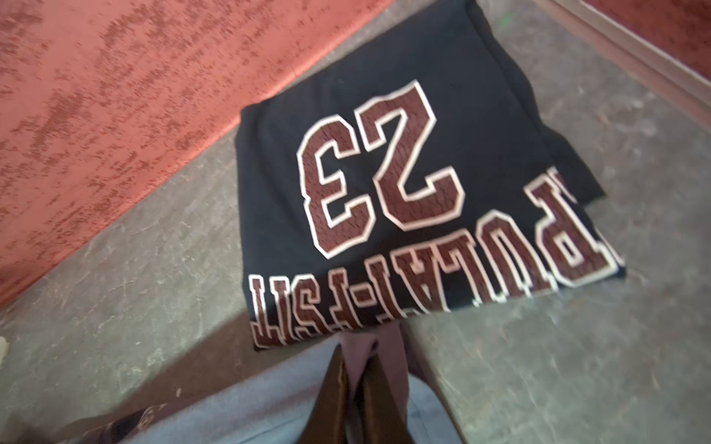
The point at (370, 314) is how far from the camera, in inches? about 6.7 in
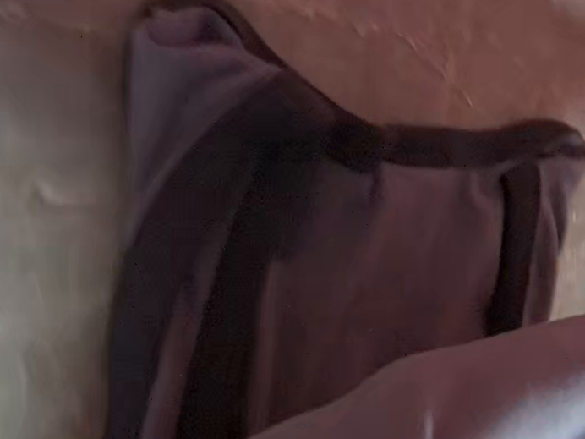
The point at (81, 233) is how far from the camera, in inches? about 6.7 in
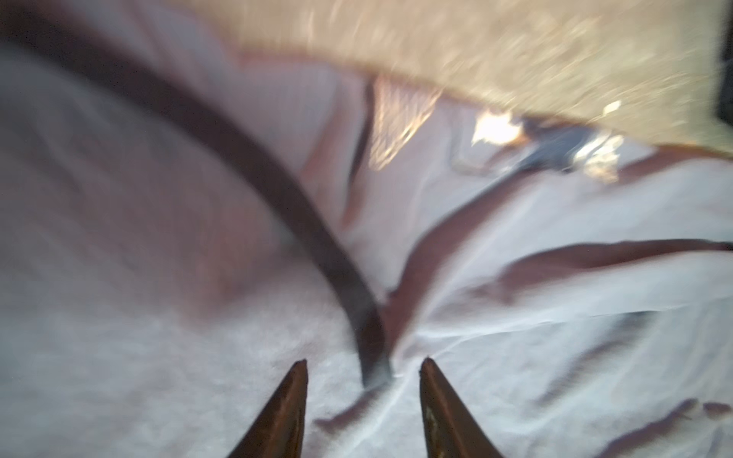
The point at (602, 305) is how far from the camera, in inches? about 7.4 in
